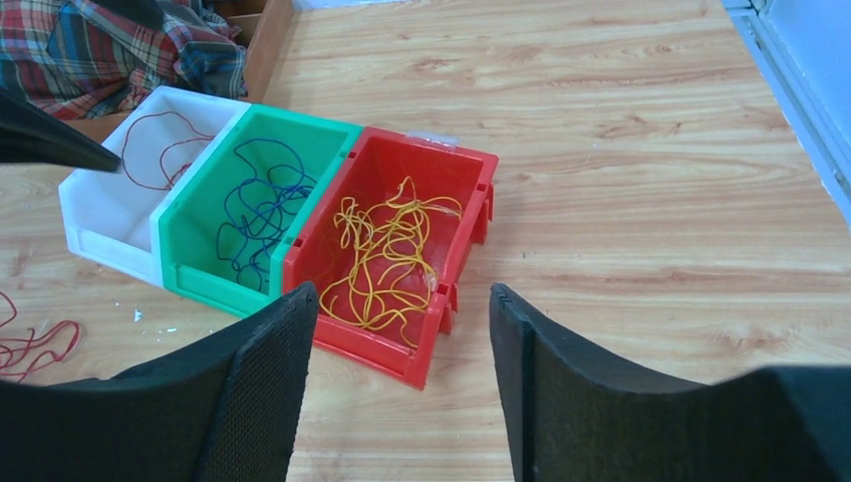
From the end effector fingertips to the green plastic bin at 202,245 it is 0.29 m.
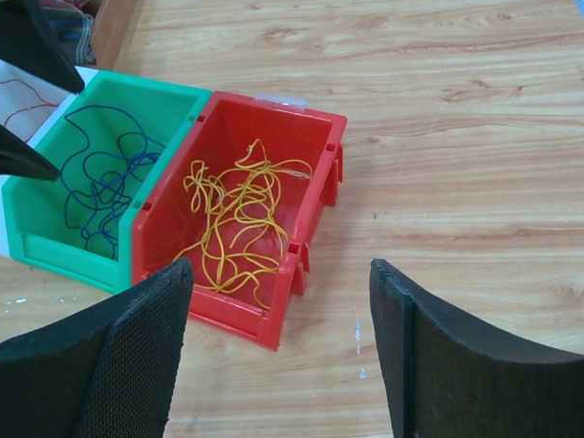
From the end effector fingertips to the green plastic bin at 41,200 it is 0.29 m.
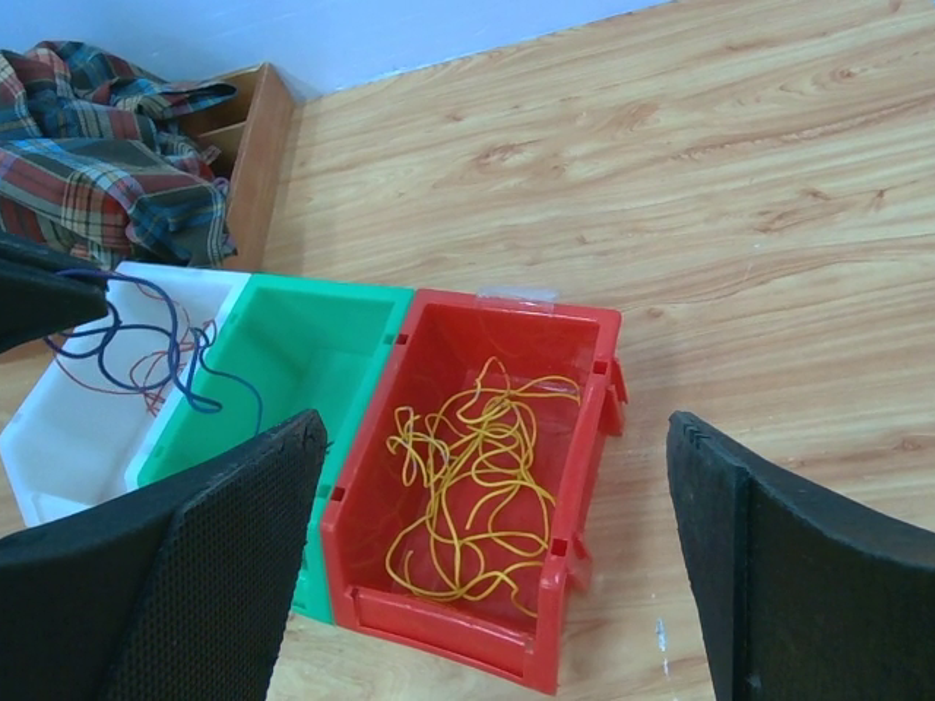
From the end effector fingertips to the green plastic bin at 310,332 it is 0.31 m.
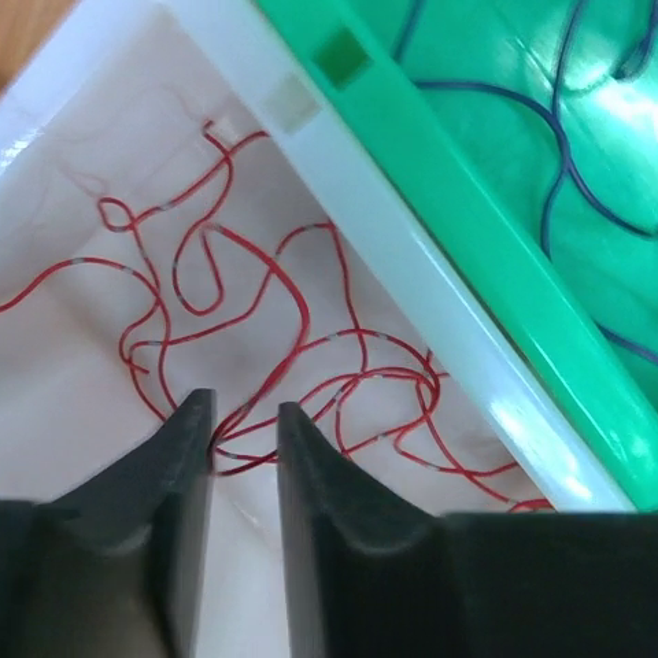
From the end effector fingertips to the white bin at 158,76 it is 0.08 m.
